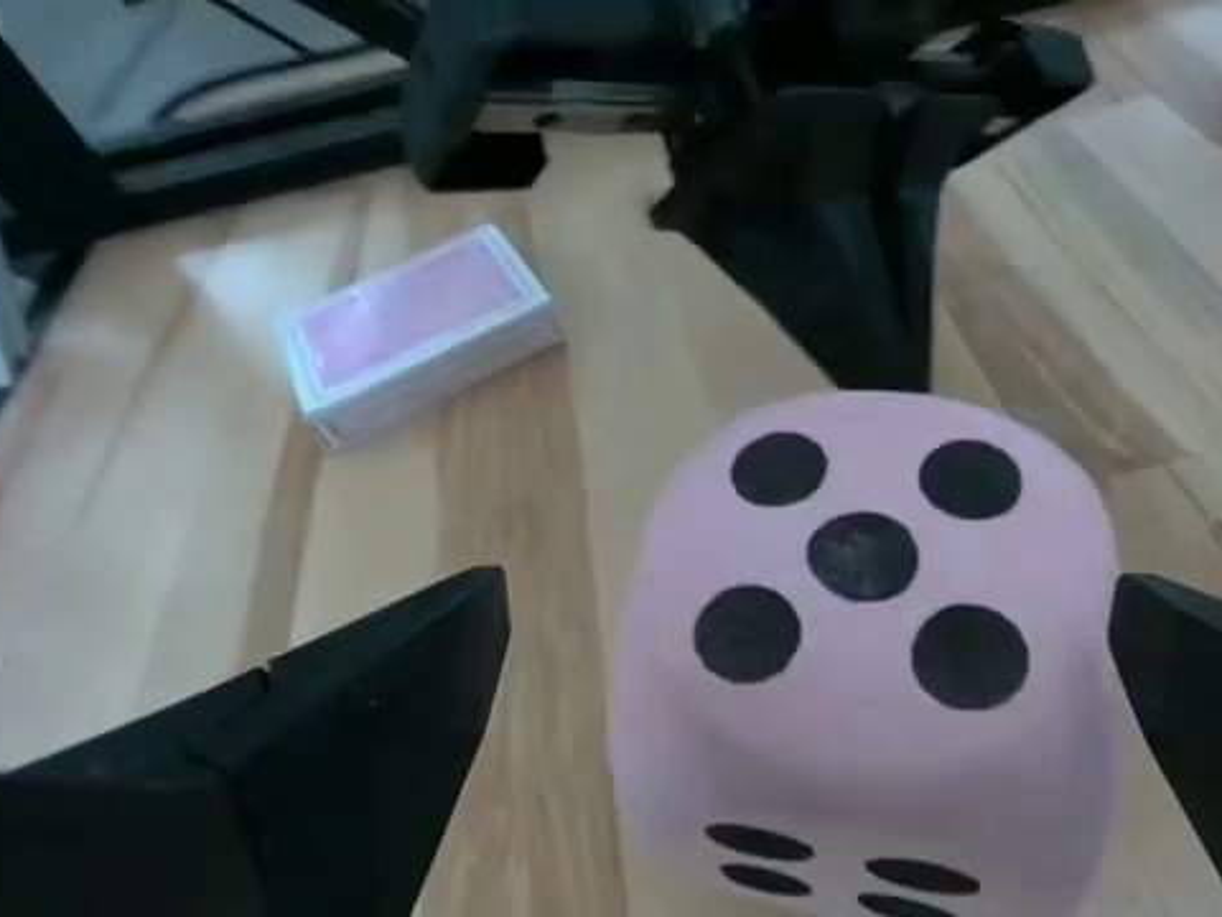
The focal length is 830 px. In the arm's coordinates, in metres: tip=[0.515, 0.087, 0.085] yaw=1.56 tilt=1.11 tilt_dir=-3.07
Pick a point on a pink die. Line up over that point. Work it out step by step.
Pink die: at (869, 701)
Where the gripper would land: (830, 672)
Error right in the picture ≈ 0.005 m
Error up in the picture ≈ -0.005 m
Picture right, in the arm's axes = (cos(yaw), sin(yaw)) = (cos(1.56), sin(1.56)) = (0.011, 1.000)
Picture up, in the arm's axes = (-sin(yaw), cos(yaw)) = (-1.000, 0.011)
Move = error right × picture right + error up × picture up = 0.005 × (0.011, 1.000) + (-0.005) × (-1.000, 0.011) = (0.005, 0.005) m
Target = tip + move = (0.515, 0.087) + (0.005, 0.005) = (0.520, 0.092) m
Length of the move = √(0.005² + 0.005²) = 0.007 m
Lined up already (within 0.02 m)? 0.007 < 0.02, so yes
